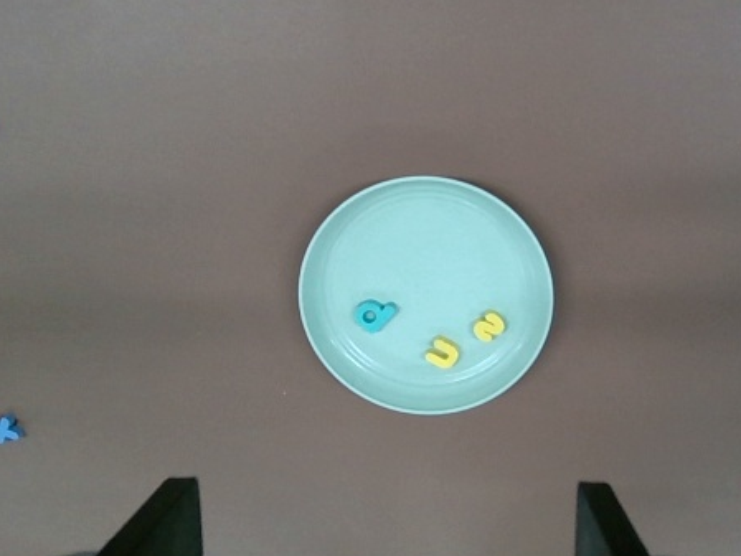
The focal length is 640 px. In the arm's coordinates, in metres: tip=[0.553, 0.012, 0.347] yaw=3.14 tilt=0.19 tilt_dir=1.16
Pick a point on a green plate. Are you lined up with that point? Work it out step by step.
Green plate: at (449, 220)
Spot straight below the gripper: (451, 212)
Gap right in the image: about -0.002 m
Gap up in the image: about -0.006 m
Image right, in the arm's axes = (cos(yaw), sin(yaw)) = (cos(3.14), sin(3.14)) = (-1.000, 0.002)
Image up, in the arm's axes = (-sin(yaw), cos(yaw)) = (-0.002, -1.000)
Move = gap right * image right + gap up * image up = -0.002 * (-1.000, 0.002) + (-0.006) * (-0.002, -1.000) = (0.002, 0.006) m
New position = tip + move = (0.553, 0.012) + (0.002, 0.006) = (0.555, 0.018) m
Distance to move = sqrt(0.002^2 + 0.006^2) = 0.006 m
Lined up (within 0.02 m)? 0.006 < 0.02, so yes
